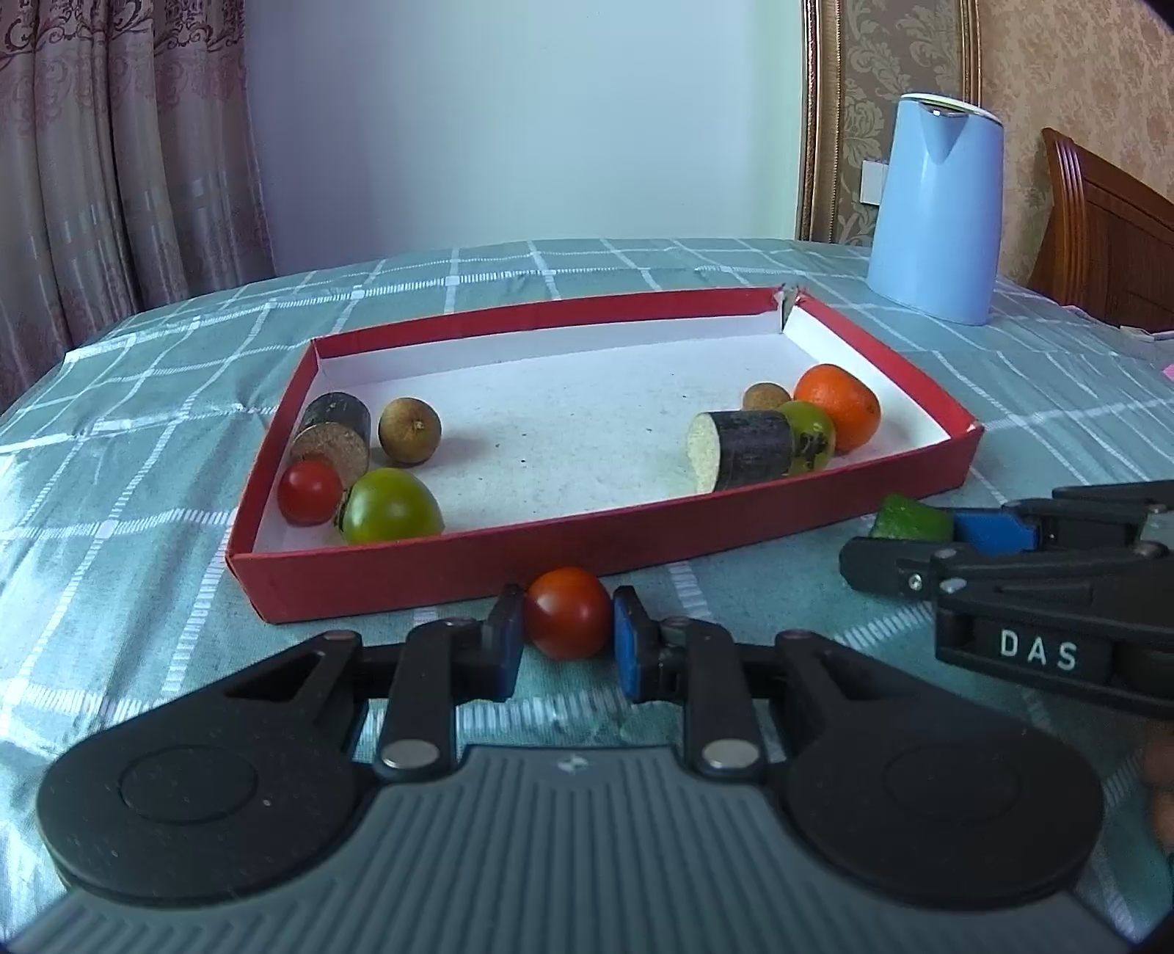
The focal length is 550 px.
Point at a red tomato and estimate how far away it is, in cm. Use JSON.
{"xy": [569, 604], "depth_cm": 14.1}
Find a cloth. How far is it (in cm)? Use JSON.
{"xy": [128, 452], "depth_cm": 25.8}
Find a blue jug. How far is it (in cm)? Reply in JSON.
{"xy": [939, 220], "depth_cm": 40.8}
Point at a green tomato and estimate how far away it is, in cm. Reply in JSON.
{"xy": [389, 505], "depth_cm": 17.4}
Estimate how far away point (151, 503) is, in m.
0.22
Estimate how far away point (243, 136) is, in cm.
94.8
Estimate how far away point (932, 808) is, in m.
0.04
